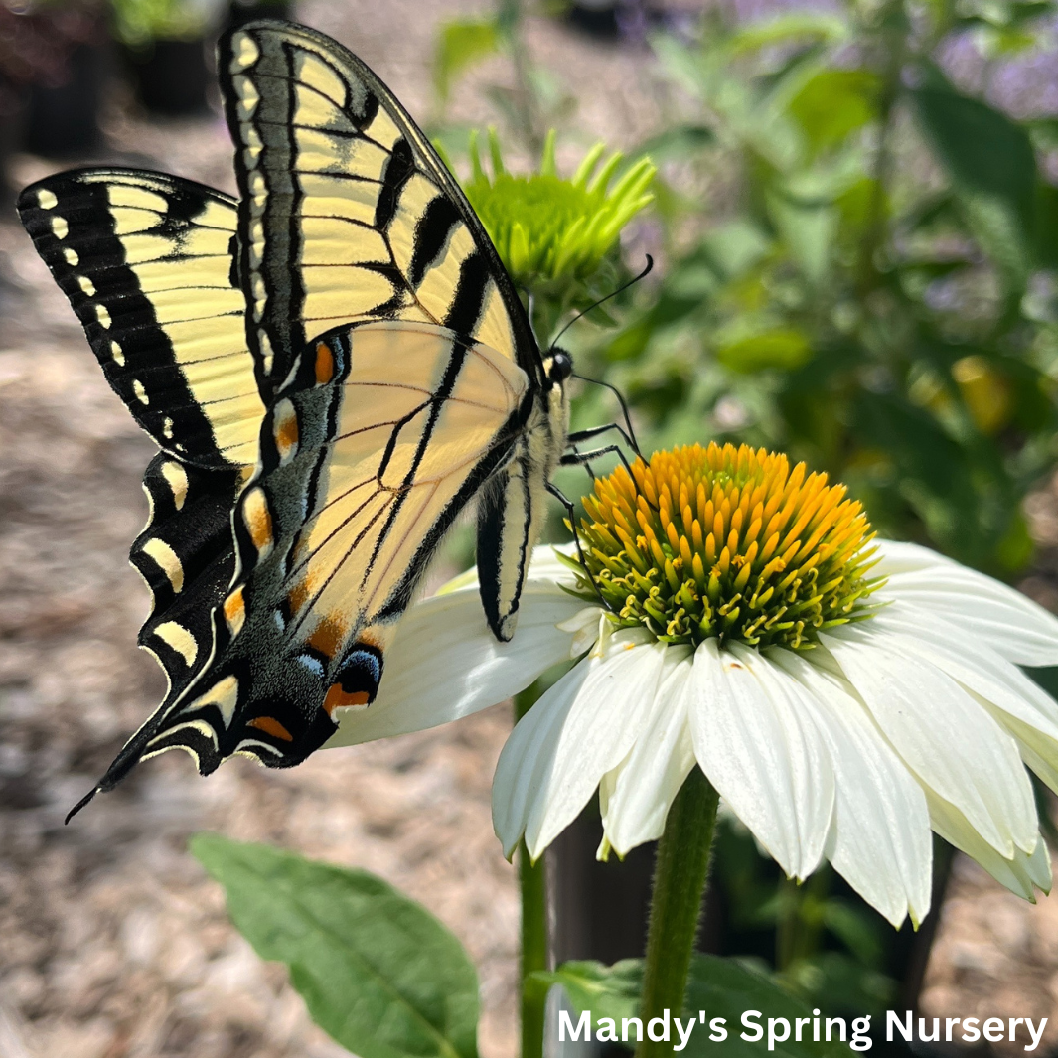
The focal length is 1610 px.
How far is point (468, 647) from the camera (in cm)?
20.0
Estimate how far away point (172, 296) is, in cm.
22.1
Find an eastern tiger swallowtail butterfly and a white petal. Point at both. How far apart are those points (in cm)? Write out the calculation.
Eastern tiger swallowtail butterfly: at (304, 395), depth: about 20.9 cm
White petal: at (868, 800), depth: about 17.7 cm
Difference in the image plane: about 8.2 cm
Depth difference = 20.9 - 17.7 = 3.2 cm
Total distance = sqrt(difference in the image plane^2 + depth difference^2) = sqrt(8.2^2 + 3.2^2) = 8.8 cm
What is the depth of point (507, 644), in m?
0.20
